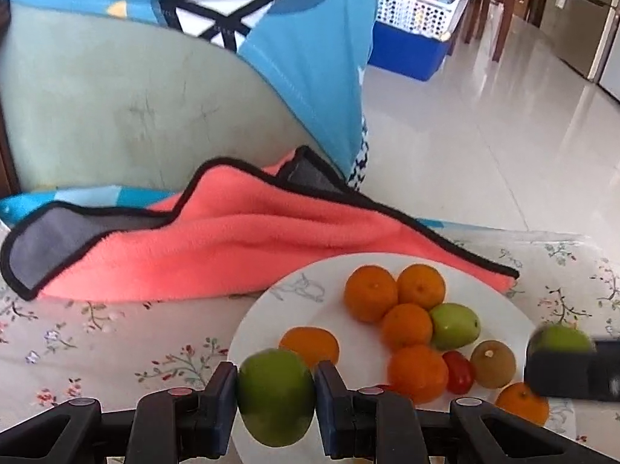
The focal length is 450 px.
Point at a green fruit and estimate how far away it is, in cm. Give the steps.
Pixel: (277, 390)
Opposite edges: (270, 349), (282, 446)
Size in pixels = sqrt((282 - 270)**2 + (446 - 349)**2) = 98 px
Real size ~ 3.1 cm
Depth = focal length * real size / size in pixels = 450 * 3.1 / 98 = 14.2 cm
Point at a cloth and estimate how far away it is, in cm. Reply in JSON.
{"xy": [240, 229], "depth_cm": 28.6}
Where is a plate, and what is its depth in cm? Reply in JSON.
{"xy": [307, 297], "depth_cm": 27.6}
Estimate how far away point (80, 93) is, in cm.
32.8
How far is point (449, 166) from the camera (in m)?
1.12
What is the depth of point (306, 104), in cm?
31.9
